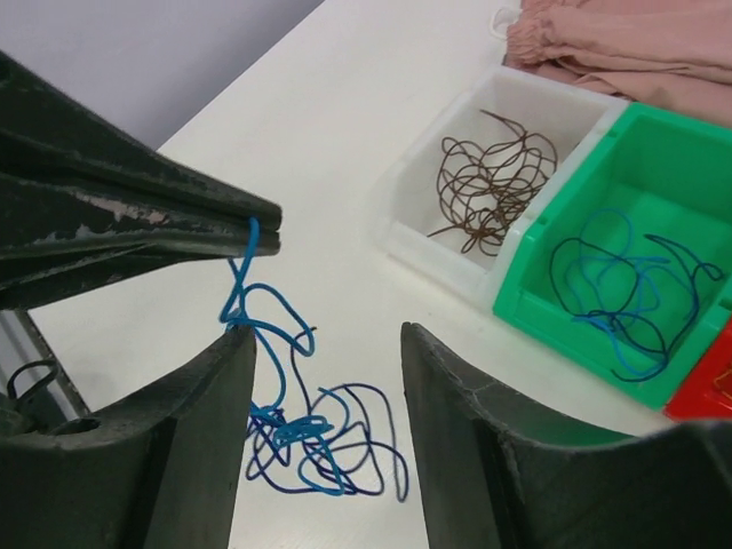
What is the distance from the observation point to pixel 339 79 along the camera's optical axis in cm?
60.5

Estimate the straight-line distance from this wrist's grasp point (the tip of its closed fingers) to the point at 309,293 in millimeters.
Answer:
309

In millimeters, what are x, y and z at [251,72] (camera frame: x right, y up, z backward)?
(-157, 275, -661)

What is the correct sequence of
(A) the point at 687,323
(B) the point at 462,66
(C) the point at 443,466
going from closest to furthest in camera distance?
(C) the point at 443,466 < (A) the point at 687,323 < (B) the point at 462,66

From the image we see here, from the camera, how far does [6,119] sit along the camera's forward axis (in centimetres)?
8.2

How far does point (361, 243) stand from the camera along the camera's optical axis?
469 millimetres

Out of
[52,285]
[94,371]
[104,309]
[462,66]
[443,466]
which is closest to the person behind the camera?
[443,466]

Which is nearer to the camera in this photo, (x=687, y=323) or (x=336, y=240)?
(x=687, y=323)

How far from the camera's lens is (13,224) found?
0.082 meters

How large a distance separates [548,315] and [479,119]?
19.3 cm

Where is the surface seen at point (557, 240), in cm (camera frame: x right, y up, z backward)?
(13.9, 2.5, -37.0)

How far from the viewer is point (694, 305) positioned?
35.5 centimetres

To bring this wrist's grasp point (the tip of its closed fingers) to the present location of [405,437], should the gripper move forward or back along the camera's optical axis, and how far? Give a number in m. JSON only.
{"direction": "forward", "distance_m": 0.220}

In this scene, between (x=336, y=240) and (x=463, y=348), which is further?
(x=336, y=240)

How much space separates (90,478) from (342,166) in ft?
1.642

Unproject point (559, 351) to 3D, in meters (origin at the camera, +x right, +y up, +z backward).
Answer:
(0.133, -0.053, -0.349)

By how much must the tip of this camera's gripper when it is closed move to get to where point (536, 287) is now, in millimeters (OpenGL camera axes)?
(139, 7, -230)

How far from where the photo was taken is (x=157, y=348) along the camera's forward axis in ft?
1.531

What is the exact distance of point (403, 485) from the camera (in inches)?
13.88

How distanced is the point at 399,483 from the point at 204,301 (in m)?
0.256

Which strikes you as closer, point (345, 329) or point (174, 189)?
point (174, 189)

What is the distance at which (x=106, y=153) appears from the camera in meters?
0.098

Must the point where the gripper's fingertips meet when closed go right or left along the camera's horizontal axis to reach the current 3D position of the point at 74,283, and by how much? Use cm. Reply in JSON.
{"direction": "left", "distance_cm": 6.6}

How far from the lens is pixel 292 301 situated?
452 mm

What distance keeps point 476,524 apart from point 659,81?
1.452 feet

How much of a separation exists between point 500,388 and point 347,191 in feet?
1.407

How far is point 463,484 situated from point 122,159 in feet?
0.296
